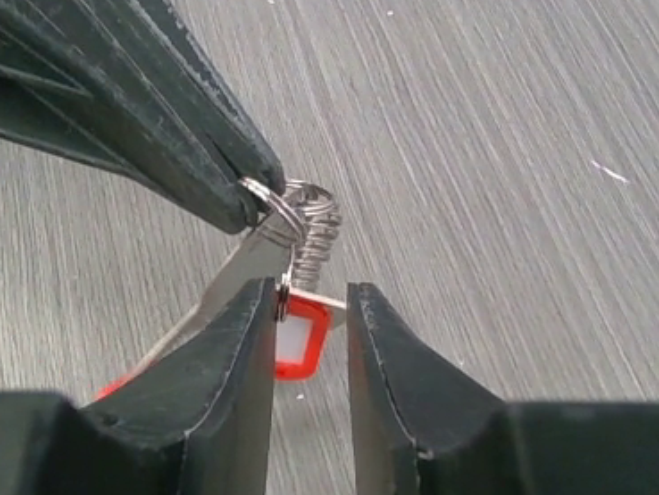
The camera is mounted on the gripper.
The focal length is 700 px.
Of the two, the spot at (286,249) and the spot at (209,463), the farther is the spot at (286,249).
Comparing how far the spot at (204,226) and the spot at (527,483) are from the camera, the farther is the spot at (204,226).
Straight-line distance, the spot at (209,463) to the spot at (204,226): 291mm.
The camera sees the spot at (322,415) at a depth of 317mm.
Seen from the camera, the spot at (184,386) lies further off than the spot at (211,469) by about 24mm.
